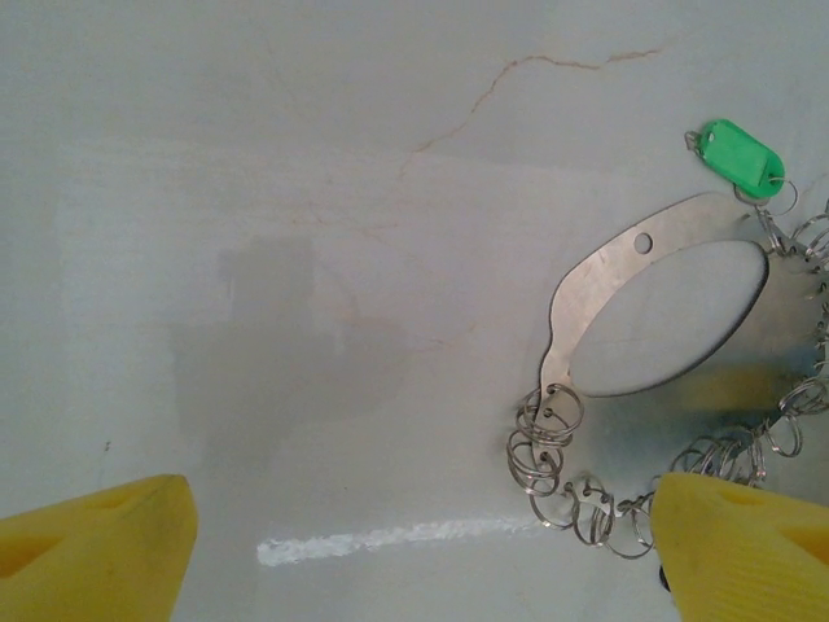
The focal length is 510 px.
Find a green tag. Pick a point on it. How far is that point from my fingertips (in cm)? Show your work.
Where the fingertips would meet: at (423, 499), depth ≈ 9.4 cm
Green tag: at (738, 154), depth ≈ 22.4 cm
Forward = object depth − fingertip depth = 22.4 − 9.4 = 13.0 cm
Right of the fingertips ≈ 14.2 cm
Down from the fingertips ≈ -10.4 cm
Total distance = √(forward² + right² + down²) = √(13.0² + 14.2² + (-10.4)²) = 21.9 cm
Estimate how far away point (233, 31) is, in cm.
16.9
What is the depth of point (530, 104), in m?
0.199
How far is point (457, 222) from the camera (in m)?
0.195
